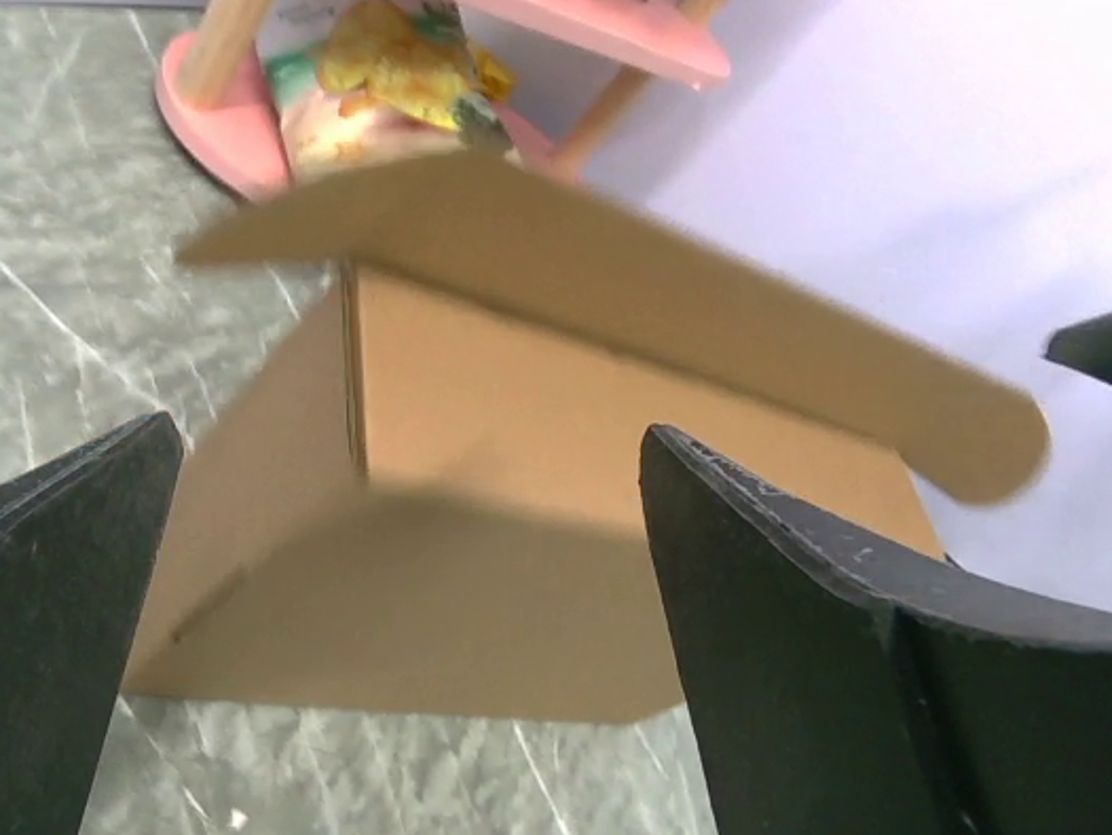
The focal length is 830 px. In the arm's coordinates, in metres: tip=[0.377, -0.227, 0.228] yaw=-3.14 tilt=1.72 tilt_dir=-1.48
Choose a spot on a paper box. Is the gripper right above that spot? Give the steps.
Paper box: pixel (404, 527)
Going straight down, the gripper lands at: (92, 815)
Error right in the image ≈ 0.028 m
Error up in the image ≈ 0.026 m
Image right, in the arm's axes = (cos(yaw), sin(yaw)) = (cos(-3.14), sin(-3.14)) = (-1.000, -0.002)
Image up, in the arm's axes = (-sin(yaw), cos(yaw)) = (0.002, -1.000)
Move = error right × image right + error up × image up = 0.028 × (-1.000, -0.002) + 0.026 × (0.002, -1.000) = (-0.028, -0.026) m
New position = tip + move = (0.377, -0.227) + (-0.028, -0.026) = (0.349, -0.253) m
Length of the move = √((-0.028)² + (-0.026)²) = 0.038 m
Lined up (within 0.02 m)? 0.038 ≥ 0.02, so no
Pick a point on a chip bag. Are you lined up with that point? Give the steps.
Chip bag: pixel (377, 77)
Going straight down, the gripper lands at: (92, 815)
Error right in the image ≈ 0.016 m
Error up in the image ≈ 0.377 m
Image right, in the arm's axes = (cos(yaw), sin(yaw)) = (cos(-3.14), sin(-3.14)) = (-1.000, -0.002)
Image up, in the arm's axes = (-sin(yaw), cos(yaw)) = (0.002, -1.000)
Move = error right × image right + error up × image up = 0.016 × (-1.000, -0.002) + 0.377 × (0.002, -1.000) = (-0.015, -0.377) m
New position = tip + move = (0.377, -0.227) + (-0.015, -0.377) = (0.362, -0.604) m
Length of the move = √((-0.015)² + (-0.377)²) = 0.377 m
Lined up (within 0.02 m)? 0.377 ≥ 0.02, so no
